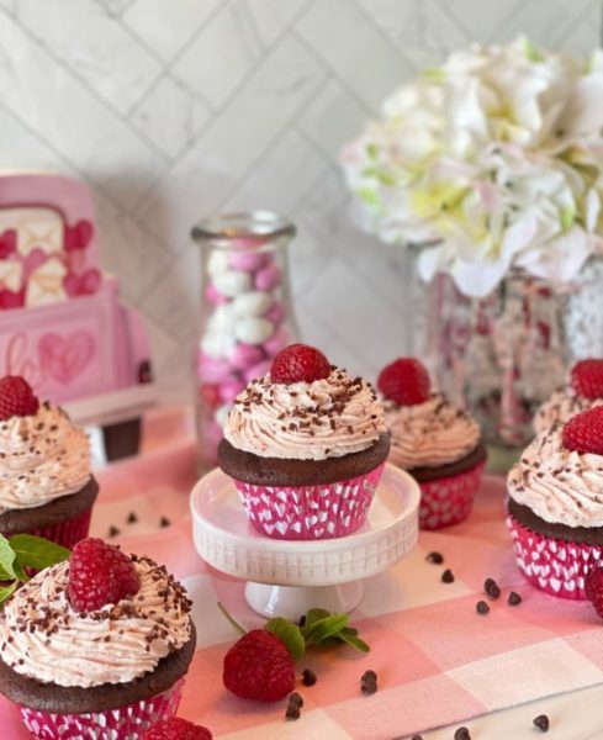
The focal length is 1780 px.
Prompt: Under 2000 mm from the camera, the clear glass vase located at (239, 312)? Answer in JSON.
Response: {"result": true}

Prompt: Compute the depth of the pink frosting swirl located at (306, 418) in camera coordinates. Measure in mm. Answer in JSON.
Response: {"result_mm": 777}

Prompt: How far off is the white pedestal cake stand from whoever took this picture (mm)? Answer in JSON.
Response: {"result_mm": 781}

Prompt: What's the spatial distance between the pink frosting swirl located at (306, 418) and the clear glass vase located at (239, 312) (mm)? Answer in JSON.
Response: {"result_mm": 210}

